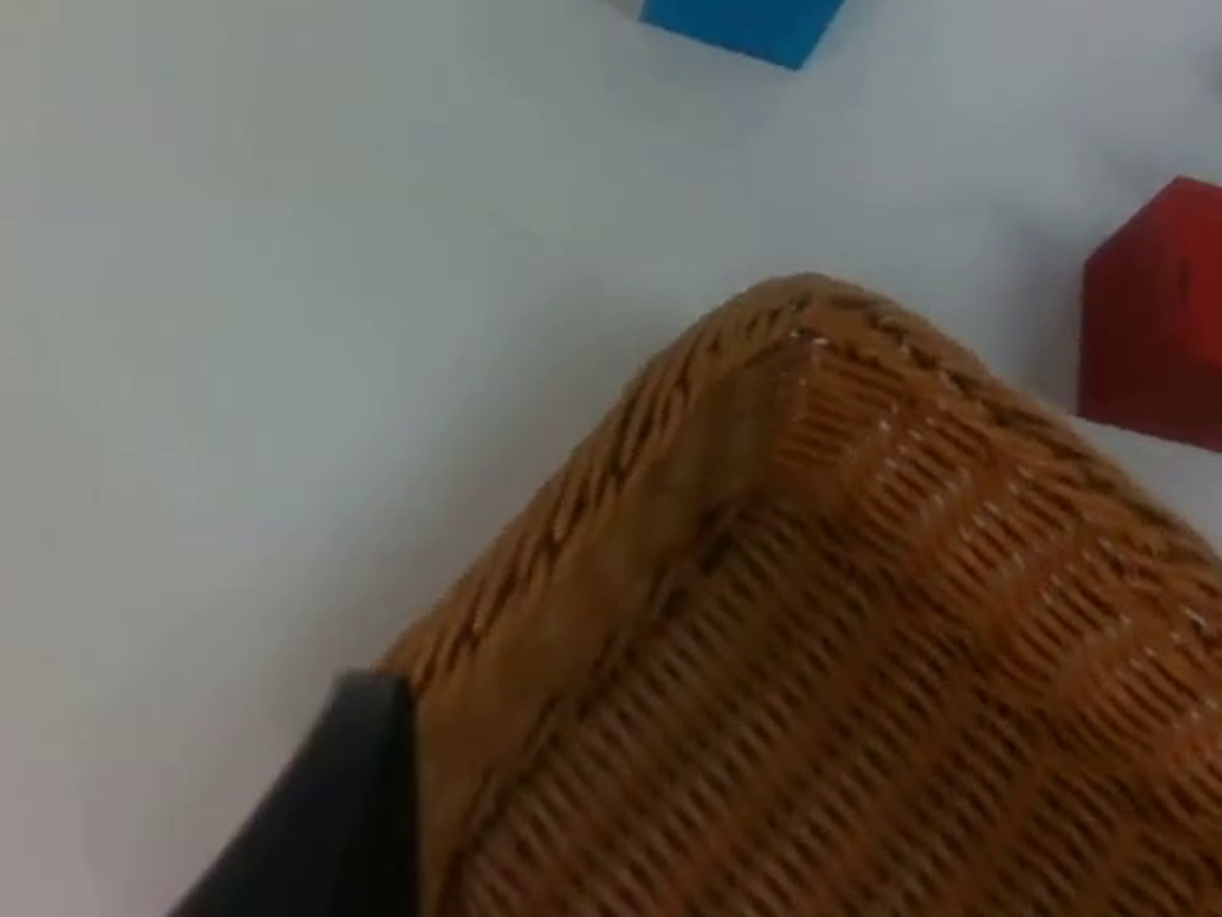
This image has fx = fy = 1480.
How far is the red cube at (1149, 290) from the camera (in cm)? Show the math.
Physical size ≈ 6.1 cm
Endpoints: (1149, 202), (1149, 434)
Apparent size = 434 − 202 = 232 px
Distance from the camera = focal length × physical size ÷ apparent size = 1480 × 6.1 ÷ 232 = 38.9 cm
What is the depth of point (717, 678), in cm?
35.2
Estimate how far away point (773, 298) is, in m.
0.331
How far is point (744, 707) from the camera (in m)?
0.350
